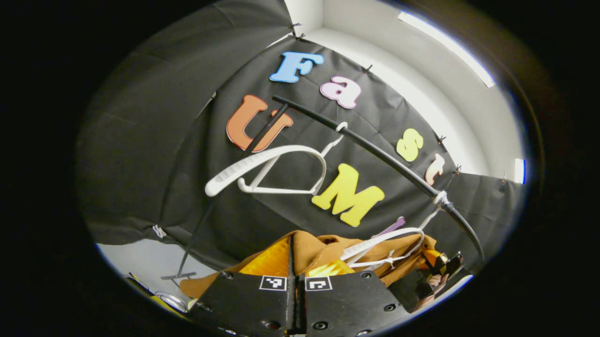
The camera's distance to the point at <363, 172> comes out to 0.684 m.
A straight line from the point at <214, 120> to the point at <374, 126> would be 0.822 m long.
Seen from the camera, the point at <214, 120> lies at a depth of 0.624 m.
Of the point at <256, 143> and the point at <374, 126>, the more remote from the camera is the point at <374, 126>.
